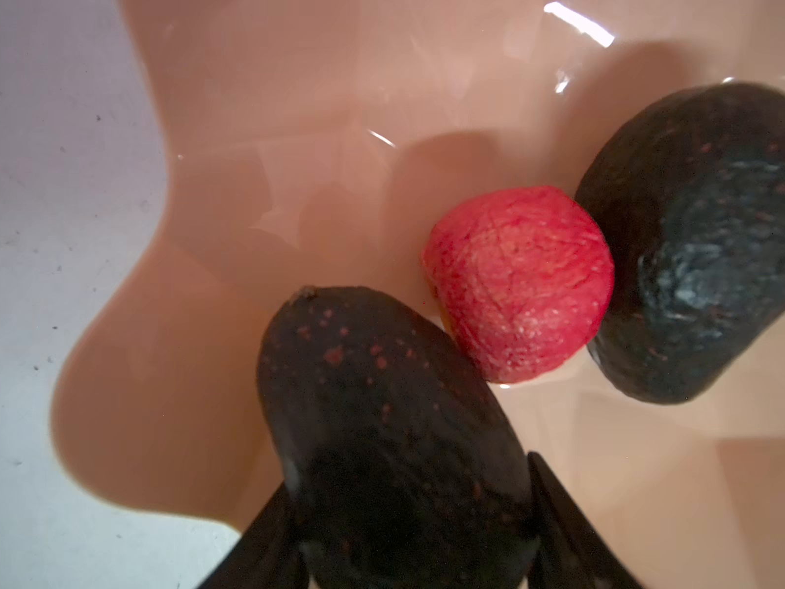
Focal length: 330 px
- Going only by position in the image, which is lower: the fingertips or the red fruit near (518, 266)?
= The fingertips.
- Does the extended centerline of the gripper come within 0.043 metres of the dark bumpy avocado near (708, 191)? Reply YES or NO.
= NO.
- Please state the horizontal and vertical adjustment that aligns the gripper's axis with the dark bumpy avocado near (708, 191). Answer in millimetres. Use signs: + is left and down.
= (-72, -72)
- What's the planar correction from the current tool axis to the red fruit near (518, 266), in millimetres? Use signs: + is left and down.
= (-28, -55)
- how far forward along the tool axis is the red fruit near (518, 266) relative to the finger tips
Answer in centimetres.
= 1.6
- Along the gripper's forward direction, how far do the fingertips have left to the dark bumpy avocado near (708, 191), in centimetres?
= 1.8
